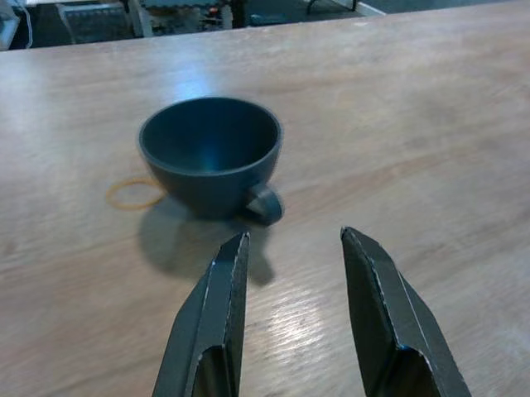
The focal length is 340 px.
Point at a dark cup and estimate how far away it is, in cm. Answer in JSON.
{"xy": [210, 153], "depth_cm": 27.0}
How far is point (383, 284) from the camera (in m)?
0.076
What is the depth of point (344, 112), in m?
0.371
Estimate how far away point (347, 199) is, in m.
0.268
